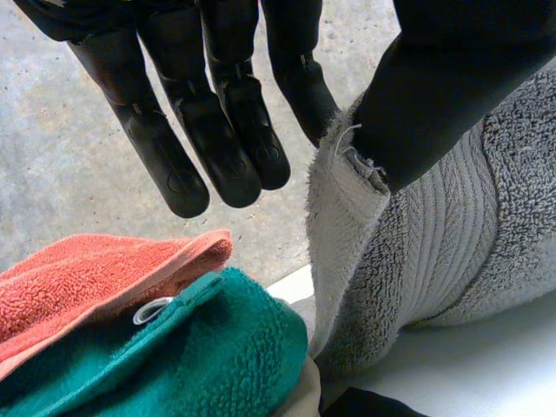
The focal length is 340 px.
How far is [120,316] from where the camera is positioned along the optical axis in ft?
0.558

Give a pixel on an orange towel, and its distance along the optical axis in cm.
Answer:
(96, 278), 18.5 cm

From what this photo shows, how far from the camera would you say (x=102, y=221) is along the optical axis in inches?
21.30

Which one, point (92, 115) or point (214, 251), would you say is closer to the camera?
point (214, 251)

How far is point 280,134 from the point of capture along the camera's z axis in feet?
1.993

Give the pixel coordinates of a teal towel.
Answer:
(201, 347)

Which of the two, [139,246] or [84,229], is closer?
[139,246]

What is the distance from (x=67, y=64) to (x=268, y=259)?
0.451 meters

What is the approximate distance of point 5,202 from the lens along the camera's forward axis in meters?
0.512

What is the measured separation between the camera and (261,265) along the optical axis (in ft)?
1.959

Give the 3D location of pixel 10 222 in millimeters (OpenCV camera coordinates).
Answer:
(-407, 17, 513)

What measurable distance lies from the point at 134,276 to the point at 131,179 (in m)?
0.407

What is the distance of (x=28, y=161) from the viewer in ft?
1.703

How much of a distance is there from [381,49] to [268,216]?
15.44 inches

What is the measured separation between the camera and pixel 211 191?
578 mm

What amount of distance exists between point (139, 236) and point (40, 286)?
1.272 ft

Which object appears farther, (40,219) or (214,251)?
(40,219)

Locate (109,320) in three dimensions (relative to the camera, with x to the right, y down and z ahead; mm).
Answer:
(-84, 54, 167)

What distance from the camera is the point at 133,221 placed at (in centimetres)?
55.1
